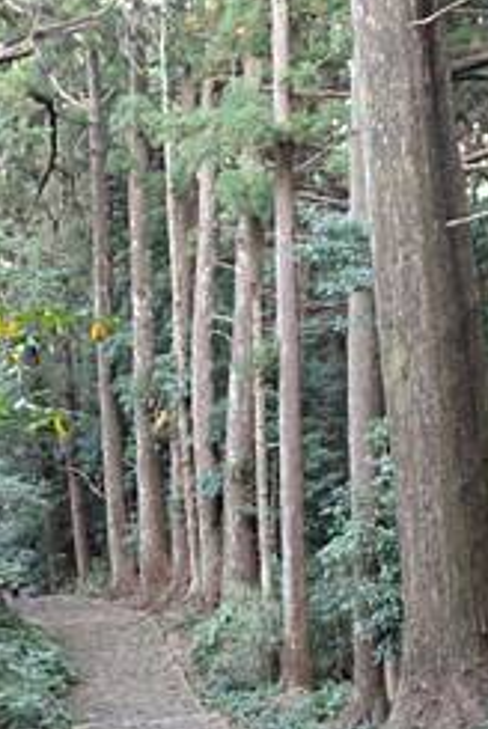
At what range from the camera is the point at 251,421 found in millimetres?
21385

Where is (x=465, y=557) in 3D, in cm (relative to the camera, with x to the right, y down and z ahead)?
(184, 161, 1027)

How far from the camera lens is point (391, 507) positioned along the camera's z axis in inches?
537

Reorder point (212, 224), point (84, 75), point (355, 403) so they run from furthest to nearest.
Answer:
point (84, 75), point (212, 224), point (355, 403)

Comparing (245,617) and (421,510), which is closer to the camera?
(421,510)

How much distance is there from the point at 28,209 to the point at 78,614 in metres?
11.4

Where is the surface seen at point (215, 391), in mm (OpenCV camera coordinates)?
(-609, 604, 26867)

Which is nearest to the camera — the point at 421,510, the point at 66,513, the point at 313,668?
the point at 421,510

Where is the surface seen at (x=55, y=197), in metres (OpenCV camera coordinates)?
(-4.88, -4.21, 32.94)

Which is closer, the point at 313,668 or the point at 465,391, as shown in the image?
the point at 465,391

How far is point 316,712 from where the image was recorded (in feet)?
50.3

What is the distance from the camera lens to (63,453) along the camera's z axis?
3282cm

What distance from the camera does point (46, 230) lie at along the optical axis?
104 ft

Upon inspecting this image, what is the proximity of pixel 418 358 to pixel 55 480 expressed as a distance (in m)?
24.7

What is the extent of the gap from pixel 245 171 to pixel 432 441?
268 inches

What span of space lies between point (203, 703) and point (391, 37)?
10593 millimetres

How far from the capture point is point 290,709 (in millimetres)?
15767

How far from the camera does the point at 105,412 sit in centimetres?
2780

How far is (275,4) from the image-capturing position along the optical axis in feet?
50.0

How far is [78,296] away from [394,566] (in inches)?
706

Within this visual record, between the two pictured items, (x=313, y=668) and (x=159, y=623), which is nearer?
(x=313, y=668)

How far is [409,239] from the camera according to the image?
10572 millimetres

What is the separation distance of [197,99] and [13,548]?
1537 centimetres
